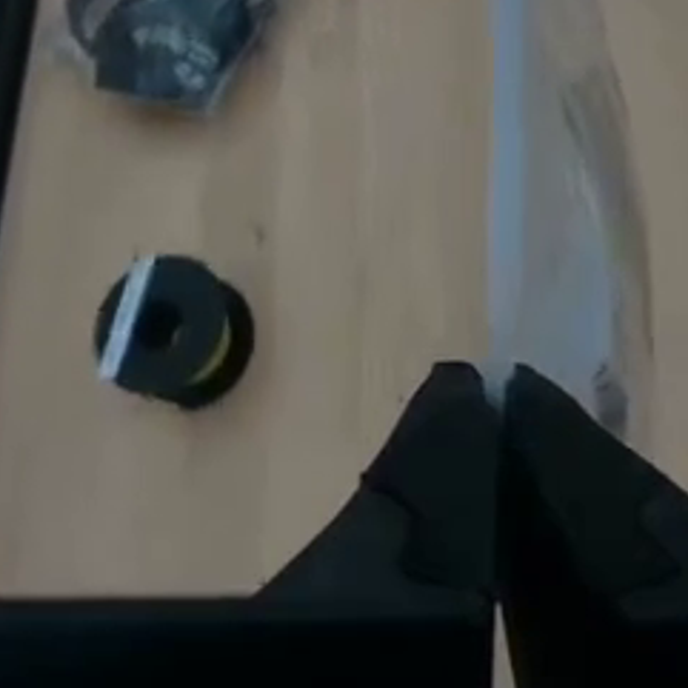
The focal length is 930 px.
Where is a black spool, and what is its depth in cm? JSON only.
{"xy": [178, 329], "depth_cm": 42.4}
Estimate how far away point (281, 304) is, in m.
0.45
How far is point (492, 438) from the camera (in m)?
0.08
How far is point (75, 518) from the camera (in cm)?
43.4
